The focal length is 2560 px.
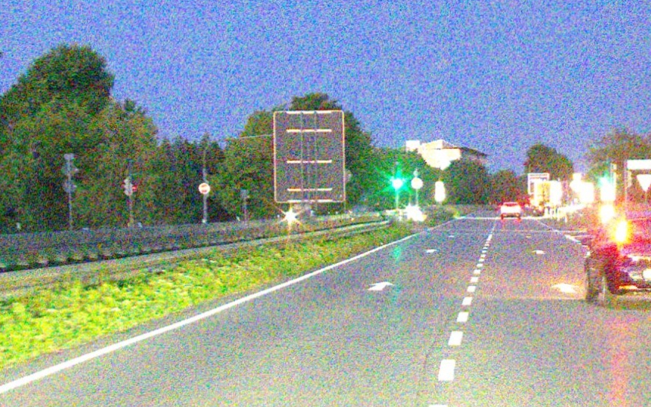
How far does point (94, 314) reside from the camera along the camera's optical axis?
1102 inches

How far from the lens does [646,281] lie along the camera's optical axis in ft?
125

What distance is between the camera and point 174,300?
34.2 meters

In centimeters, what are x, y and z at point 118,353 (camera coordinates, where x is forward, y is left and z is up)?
(2514, 204, -146)

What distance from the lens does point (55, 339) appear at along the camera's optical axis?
25017 millimetres

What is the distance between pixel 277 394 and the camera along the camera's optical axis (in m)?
20.1

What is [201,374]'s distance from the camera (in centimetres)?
2257

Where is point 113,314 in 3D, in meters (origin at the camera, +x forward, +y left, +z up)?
(29.12, 2.42, -1.26)

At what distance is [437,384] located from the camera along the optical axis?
71.1ft

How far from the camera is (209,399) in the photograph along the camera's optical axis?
776 inches

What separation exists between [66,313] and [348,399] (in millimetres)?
7470

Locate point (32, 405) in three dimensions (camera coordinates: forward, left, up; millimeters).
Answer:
(18756, 2155, -1479)

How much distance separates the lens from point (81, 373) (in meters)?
22.3
